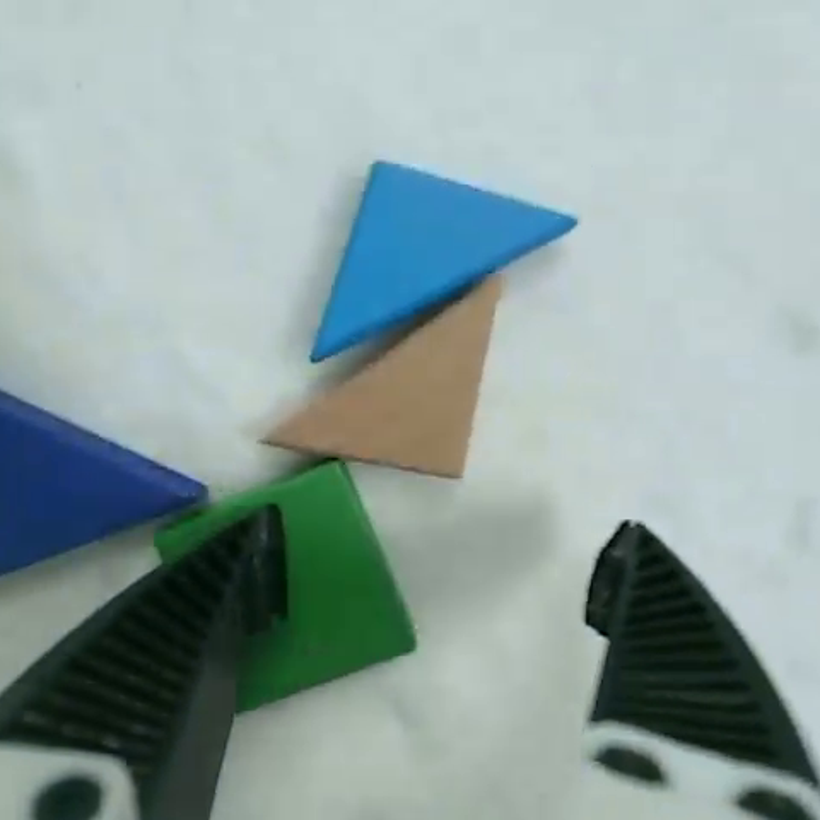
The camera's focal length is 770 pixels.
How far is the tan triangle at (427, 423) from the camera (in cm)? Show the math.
Real size ~ 2.3 cm
Edges: (381, 359), (462, 473)
Apparent size = sqrt((462 - 381)**2 + (473 - 359)**2) = 140 px
Depth = focal length * real size / apparent size = 770 * 2.3 / 140 = 12.6 cm
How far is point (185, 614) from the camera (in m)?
0.099
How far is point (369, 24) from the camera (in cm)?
12.8
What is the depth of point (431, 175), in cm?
12.0
